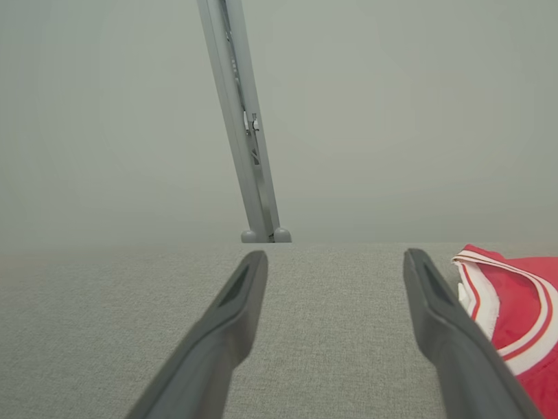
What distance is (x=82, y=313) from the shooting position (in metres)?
0.40

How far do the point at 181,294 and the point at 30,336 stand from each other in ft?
0.49

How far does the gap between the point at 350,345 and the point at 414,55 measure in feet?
1.60

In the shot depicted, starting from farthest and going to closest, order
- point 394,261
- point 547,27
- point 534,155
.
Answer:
point 534,155
point 547,27
point 394,261

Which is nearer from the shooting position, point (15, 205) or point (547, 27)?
point (547, 27)

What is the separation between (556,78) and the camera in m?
0.49

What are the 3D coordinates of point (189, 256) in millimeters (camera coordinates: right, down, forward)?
(-120, 64, 486)

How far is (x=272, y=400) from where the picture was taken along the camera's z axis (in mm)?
253

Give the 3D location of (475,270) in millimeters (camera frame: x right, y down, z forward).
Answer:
(182, 57, 294)

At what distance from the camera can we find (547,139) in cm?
53.4

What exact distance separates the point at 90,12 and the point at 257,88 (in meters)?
0.34

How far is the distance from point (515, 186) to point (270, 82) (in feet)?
1.65

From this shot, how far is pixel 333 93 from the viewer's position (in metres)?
0.61

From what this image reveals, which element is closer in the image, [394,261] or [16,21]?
[394,261]

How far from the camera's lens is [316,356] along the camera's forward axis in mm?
280

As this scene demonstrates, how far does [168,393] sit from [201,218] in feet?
2.53

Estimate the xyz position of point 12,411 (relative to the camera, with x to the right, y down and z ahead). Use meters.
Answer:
(-0.209, 0.159, 0.293)

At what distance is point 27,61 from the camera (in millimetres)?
754

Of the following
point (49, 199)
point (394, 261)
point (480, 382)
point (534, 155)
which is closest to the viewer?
point (480, 382)

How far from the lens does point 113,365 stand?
12.49 inches

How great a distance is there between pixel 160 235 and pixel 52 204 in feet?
0.95

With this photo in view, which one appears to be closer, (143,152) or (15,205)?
(143,152)

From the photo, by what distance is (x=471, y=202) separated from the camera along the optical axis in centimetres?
62.6
